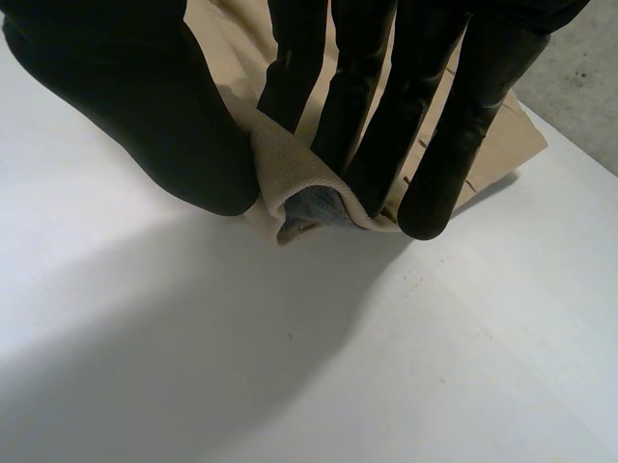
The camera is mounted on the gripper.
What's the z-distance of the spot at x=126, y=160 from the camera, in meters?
0.178 m
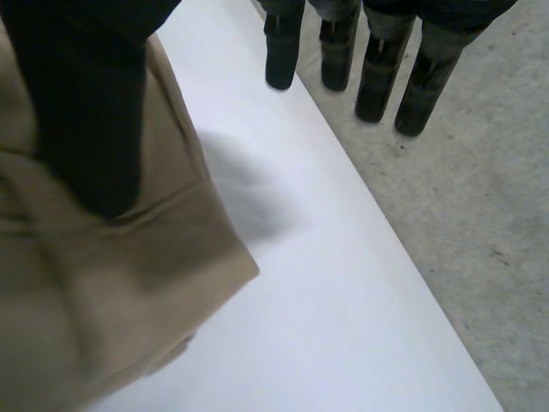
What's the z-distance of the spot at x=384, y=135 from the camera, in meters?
0.529 m
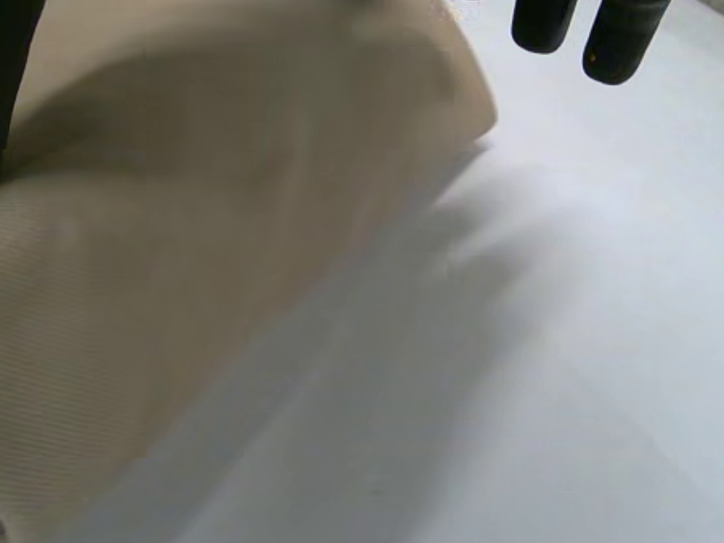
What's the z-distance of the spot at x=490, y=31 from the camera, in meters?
0.402 m
